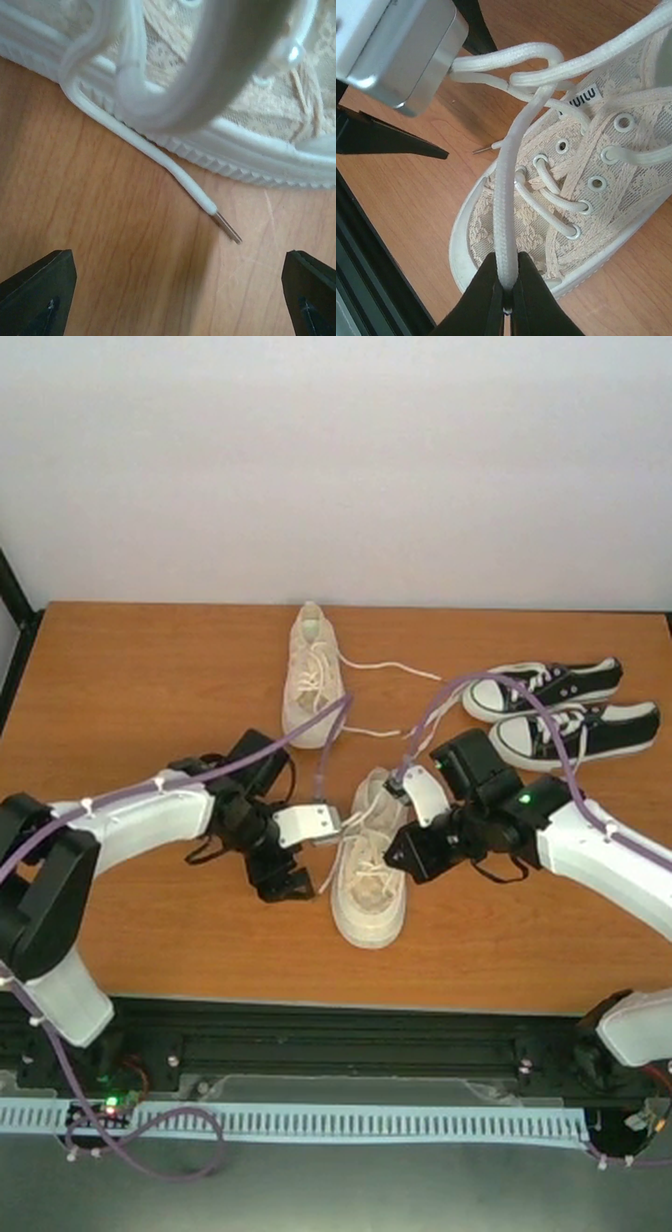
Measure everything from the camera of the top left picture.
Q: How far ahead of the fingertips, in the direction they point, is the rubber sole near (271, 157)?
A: 0.013 m
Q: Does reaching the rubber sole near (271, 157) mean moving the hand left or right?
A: right
